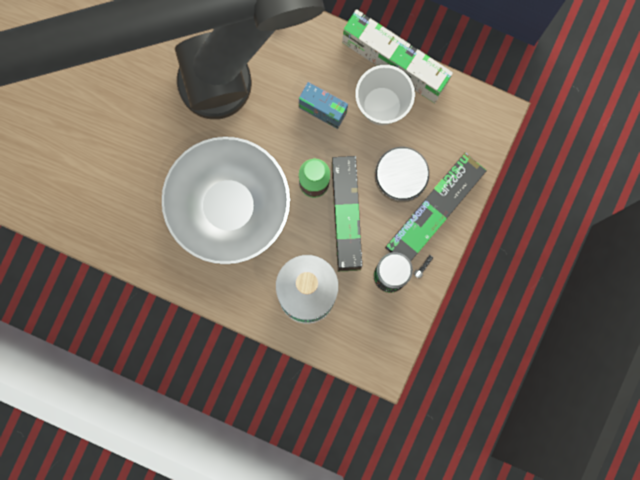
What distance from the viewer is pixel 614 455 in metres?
3.210

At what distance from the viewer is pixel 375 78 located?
7.660 ft

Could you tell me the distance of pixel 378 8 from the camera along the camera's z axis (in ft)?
10.810

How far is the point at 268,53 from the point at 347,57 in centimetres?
12.6

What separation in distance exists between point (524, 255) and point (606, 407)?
1027 millimetres

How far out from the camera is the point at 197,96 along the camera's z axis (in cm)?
225.2

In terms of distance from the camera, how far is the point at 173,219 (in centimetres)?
232.0

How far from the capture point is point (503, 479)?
3.203 meters

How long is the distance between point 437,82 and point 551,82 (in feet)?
3.440

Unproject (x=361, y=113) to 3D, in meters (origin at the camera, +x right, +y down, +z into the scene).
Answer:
(0.066, -0.200, 2.385)

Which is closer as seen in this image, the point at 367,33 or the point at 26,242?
the point at 367,33

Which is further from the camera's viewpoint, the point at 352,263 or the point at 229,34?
the point at 352,263

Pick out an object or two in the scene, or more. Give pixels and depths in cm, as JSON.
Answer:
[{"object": "cup", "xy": [384, 94], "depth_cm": 238.4}, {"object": "bowl", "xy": [225, 200], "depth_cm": 236.7}]

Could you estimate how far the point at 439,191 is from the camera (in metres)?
2.336

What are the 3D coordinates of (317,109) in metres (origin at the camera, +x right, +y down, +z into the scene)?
(-0.004, -0.200, 2.306)

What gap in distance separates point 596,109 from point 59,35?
1.679 meters

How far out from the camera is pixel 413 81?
91.95 inches

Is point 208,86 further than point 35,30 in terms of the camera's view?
Yes
